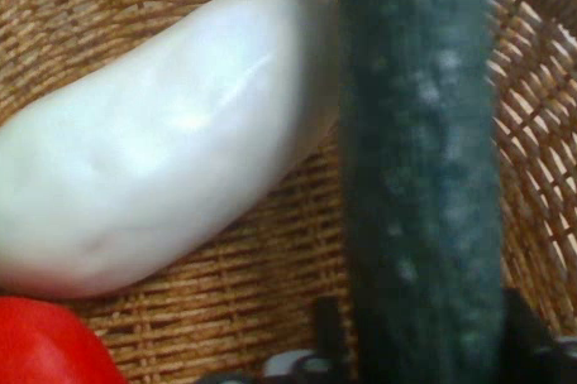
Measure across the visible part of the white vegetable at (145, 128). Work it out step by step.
True size: about 5.6 cm
Endpoints: (109, 64), (209, 238)
Size in pixels = sqrt((209 - 109)^2 + (238 - 64)^2) = 201 px
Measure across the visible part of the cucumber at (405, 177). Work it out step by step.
True size: about 3.1 cm
Endpoints: (344, 179), (499, 176)
Size in pixels = sqrt((499 - 344)^2 + (179 - 176)^2) = 155 px
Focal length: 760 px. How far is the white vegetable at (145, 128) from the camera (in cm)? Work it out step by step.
Distance from the camera = focal length * true size / size in pixels = 760 * 5.6 / 201 = 21.2 cm
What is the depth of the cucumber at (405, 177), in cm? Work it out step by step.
Distance from the camera = focal length * true size / size in pixels = 760 * 3.1 / 155 = 15.2 cm
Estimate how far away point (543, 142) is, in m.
0.235
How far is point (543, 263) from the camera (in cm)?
23.7
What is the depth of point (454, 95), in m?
0.149
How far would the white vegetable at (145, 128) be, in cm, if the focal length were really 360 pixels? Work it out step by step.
Distance from the camera = focal length * true size / size in pixels = 360 * 5.6 / 201 = 10.0 cm
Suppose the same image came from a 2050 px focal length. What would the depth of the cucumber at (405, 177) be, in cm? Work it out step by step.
Distance from the camera = focal length * true size / size in pixels = 2050 * 3.1 / 155 = 41.0 cm
